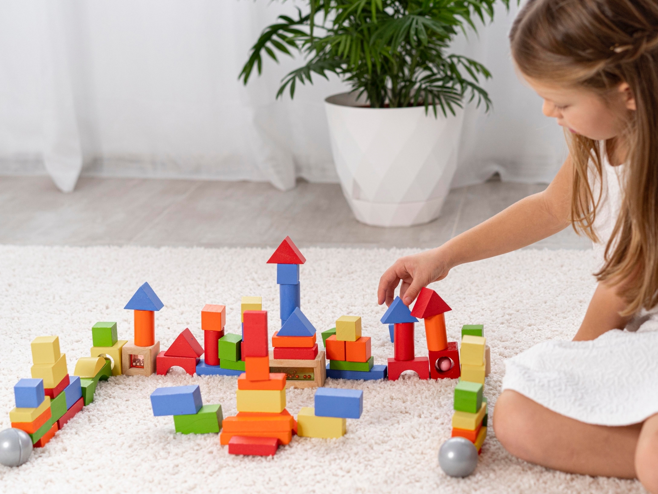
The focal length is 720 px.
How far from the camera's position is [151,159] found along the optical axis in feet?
8.03

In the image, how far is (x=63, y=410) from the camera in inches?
35.1

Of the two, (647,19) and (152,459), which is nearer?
(647,19)

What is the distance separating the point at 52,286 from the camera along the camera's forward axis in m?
1.42

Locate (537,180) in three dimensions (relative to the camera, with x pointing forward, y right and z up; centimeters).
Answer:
(227, 65, 21)

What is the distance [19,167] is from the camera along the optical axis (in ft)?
8.11

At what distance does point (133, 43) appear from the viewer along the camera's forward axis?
2343 mm

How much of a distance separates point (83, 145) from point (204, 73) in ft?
1.62

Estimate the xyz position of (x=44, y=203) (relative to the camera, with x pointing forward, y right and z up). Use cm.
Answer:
(213, -84, 13)

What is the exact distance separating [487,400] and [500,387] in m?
0.05

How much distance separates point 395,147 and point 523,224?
0.82 metres

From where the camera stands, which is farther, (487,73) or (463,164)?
(463,164)

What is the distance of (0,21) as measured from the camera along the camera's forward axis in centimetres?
234

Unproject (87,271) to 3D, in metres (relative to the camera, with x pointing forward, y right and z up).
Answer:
(1.50, -0.51, -0.05)

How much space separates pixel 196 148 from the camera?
95.5 inches

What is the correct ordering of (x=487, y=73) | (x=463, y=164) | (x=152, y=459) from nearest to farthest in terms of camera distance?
(x=152, y=459) → (x=487, y=73) → (x=463, y=164)

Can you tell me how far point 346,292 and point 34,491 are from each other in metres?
0.71

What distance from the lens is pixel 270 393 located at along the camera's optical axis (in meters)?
0.82

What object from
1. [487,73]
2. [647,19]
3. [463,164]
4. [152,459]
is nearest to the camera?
[647,19]

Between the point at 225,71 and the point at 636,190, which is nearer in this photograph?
the point at 636,190

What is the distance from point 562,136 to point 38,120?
1.72 meters

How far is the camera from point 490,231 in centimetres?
102
